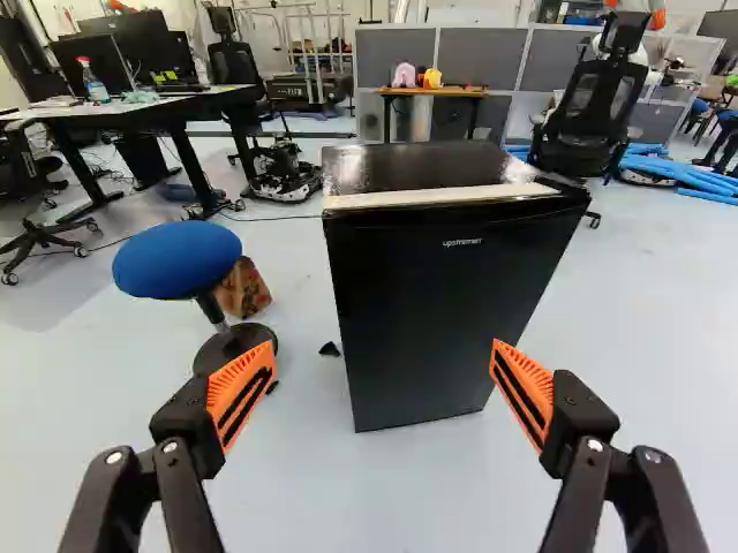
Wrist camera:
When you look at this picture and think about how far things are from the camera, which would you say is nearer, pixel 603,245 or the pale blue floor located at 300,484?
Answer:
Of the two, pixel 603,245 and the pale blue floor located at 300,484, the one nearest the camera is the pale blue floor located at 300,484.
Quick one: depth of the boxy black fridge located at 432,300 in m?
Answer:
The boxy black fridge located at 432,300 has a depth from the camera of 0.56 m.
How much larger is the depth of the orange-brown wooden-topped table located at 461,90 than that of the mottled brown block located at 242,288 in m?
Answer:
The depth offset of the orange-brown wooden-topped table located at 461,90 relative to the mottled brown block located at 242,288 is 1.25 m.
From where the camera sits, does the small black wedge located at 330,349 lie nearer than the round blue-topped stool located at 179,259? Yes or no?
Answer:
No
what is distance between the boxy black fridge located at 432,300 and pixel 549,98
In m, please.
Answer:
distance from the boxy black fridge located at 432,300 to pixel 549,98 is roughly 3.39 m
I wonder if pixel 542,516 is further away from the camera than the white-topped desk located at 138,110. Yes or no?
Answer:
No
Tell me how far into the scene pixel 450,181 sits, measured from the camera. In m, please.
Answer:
The distance between the lens and pixel 450,181 is 0.53 m.
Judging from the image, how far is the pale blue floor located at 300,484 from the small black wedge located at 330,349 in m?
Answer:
A string stretched from the pale blue floor located at 300,484 to the small black wedge located at 330,349 would measure 0.49 m.
